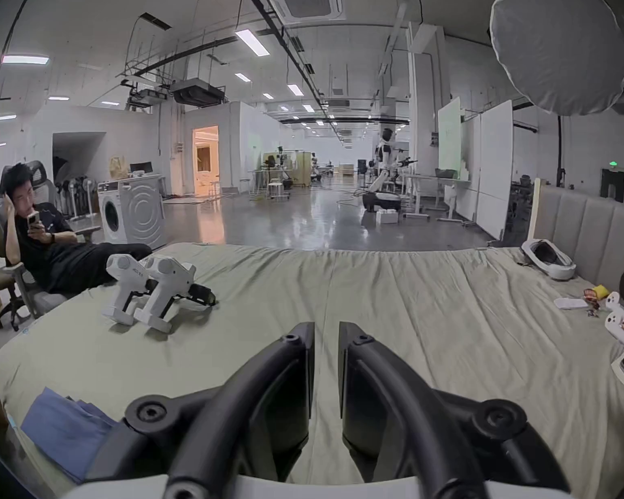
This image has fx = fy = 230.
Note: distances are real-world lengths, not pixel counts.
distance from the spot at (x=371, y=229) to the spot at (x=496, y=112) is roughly 2.4 m
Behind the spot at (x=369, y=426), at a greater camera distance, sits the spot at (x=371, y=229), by 3.1 m.
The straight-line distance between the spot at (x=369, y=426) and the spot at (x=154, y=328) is 0.6 m.
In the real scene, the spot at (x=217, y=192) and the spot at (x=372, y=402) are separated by 7.5 m, point to point.
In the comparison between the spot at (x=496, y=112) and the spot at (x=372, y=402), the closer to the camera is the spot at (x=372, y=402).
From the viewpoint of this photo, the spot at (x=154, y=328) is 0.5 m away.
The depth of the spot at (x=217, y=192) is 6.7 m.
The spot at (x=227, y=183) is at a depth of 6.7 m.
